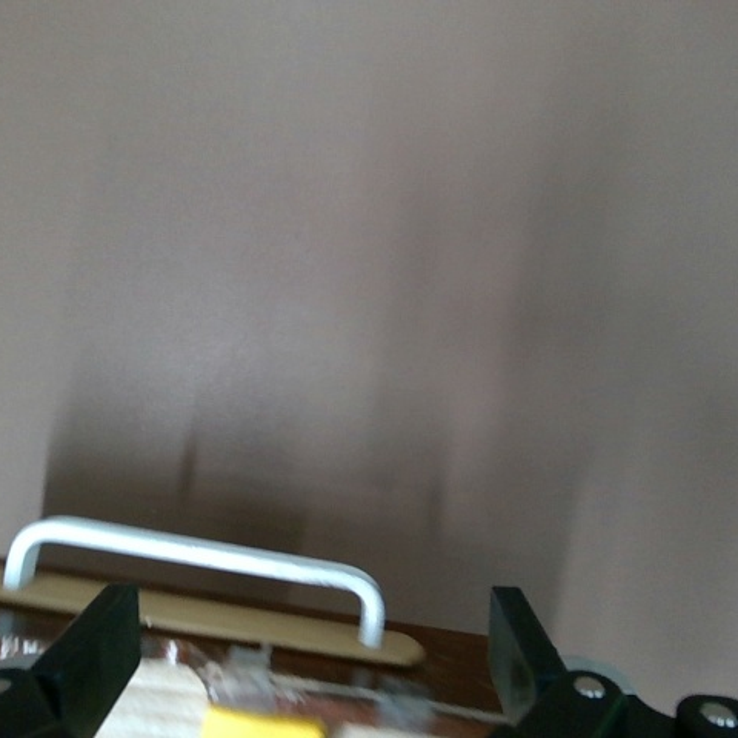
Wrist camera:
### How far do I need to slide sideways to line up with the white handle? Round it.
left by 12cm

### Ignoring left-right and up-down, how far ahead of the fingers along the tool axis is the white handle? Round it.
approximately 10cm

